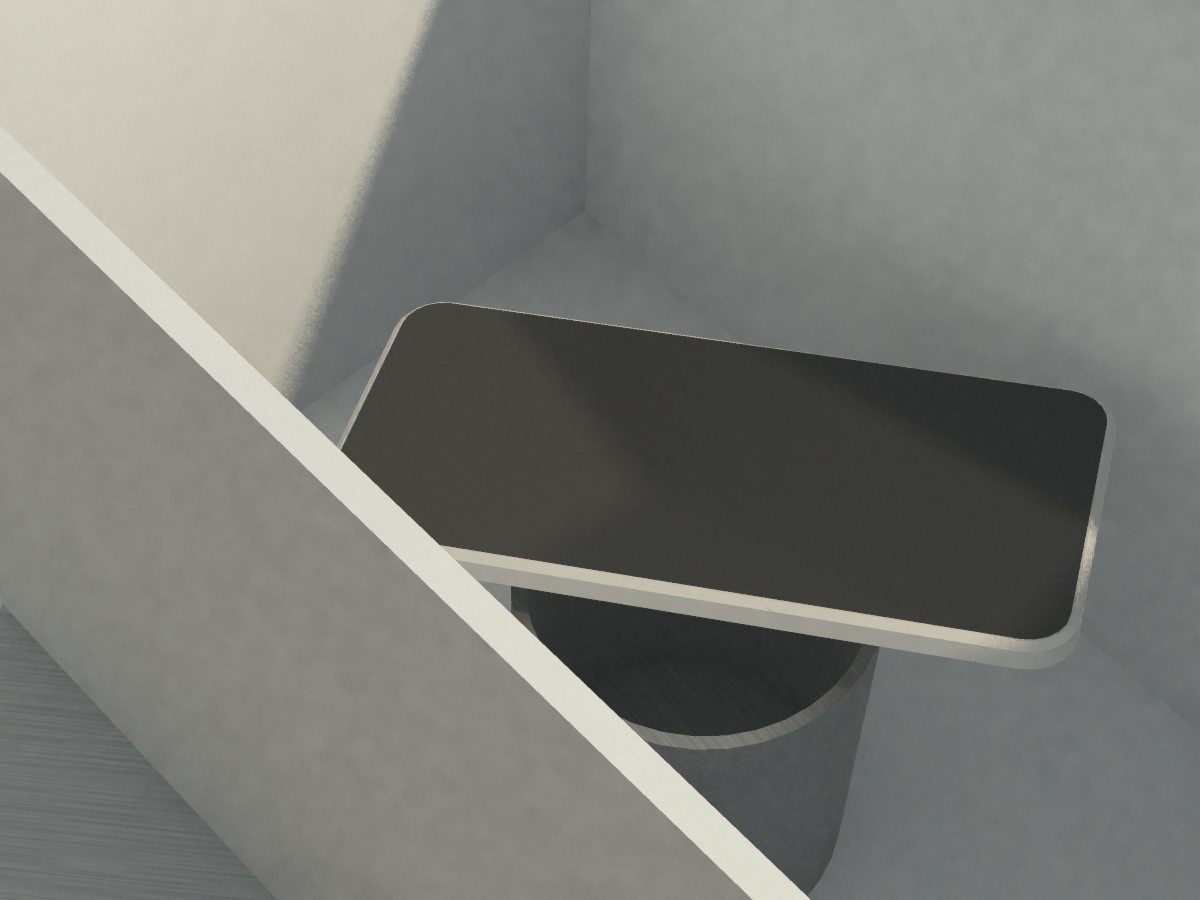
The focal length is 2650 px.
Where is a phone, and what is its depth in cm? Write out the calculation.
Position in the image: (743, 480)
Opposite edges: (352, 415), (1096, 538)
Span in pixels = √((1096 − 352)² + (538 − 415)²) = 754 px
Real span ≈ 16.0 cm
Depth = focal length × real span ÷ span in pixels = 2650 × 16.0 ÷ 754 = 56.2 cm
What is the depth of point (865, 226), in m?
0.63
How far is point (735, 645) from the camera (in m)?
0.65
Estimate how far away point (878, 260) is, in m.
0.64
